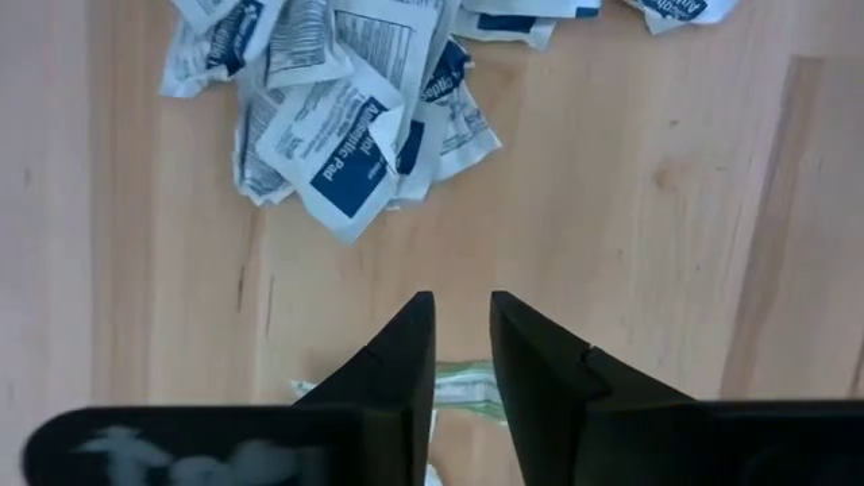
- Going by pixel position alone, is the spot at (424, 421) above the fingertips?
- No.
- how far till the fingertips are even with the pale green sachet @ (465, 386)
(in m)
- 0.040 m in the pointing direction.
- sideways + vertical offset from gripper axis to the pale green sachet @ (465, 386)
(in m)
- You'd move 0.003 m right and 0.053 m down.
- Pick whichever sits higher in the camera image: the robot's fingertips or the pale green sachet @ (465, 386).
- The robot's fingertips are higher in the camera image.
